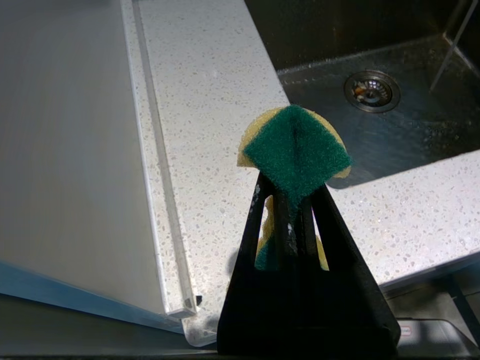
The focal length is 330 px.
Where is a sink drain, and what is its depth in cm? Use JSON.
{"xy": [372, 90], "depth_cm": 69.8}
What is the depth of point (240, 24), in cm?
47.2
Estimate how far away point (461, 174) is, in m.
0.350
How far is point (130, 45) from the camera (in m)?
0.376
